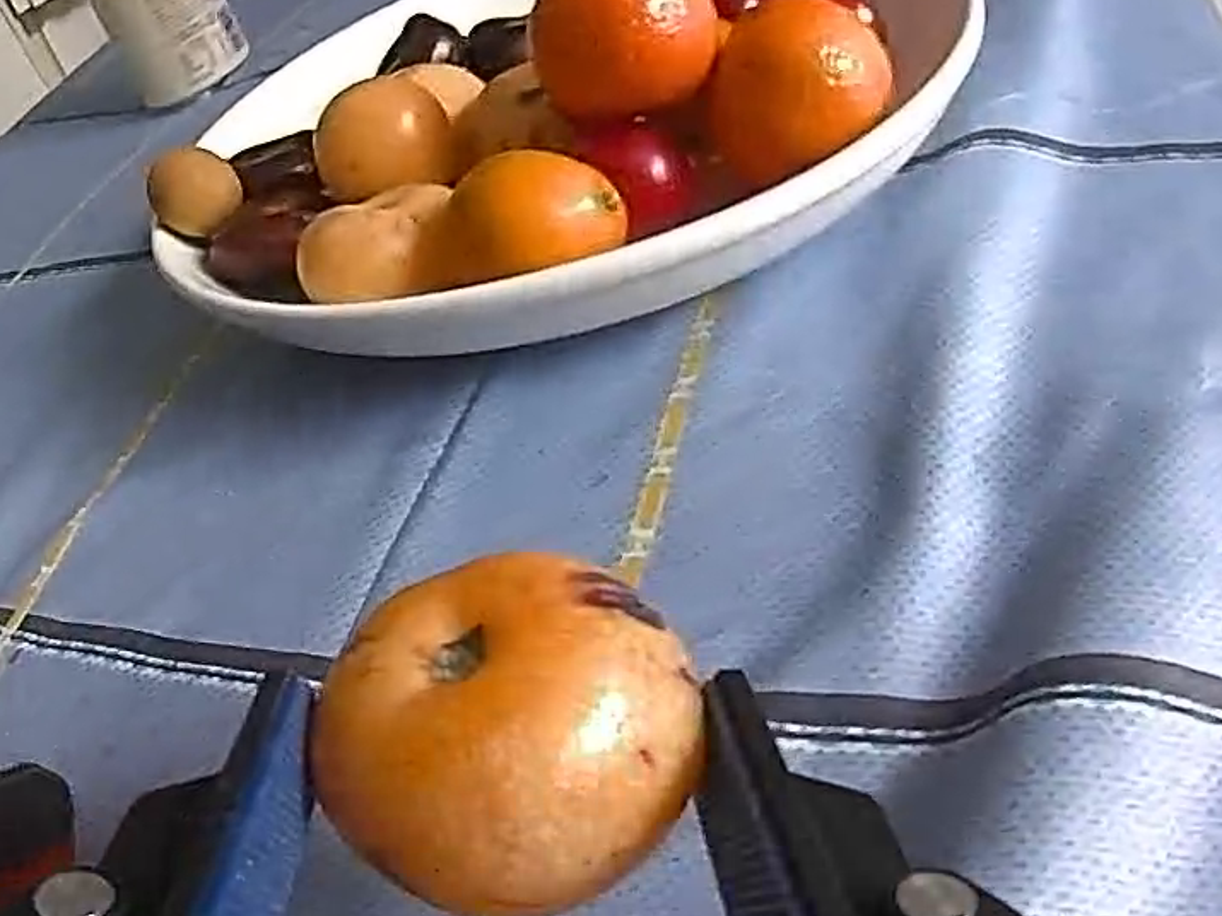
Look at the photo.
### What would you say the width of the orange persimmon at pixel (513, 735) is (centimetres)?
4.1

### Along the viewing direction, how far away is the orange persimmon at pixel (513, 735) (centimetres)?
10.2

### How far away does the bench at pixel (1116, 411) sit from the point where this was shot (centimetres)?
17.6

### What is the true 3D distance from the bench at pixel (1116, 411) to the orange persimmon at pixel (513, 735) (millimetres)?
142

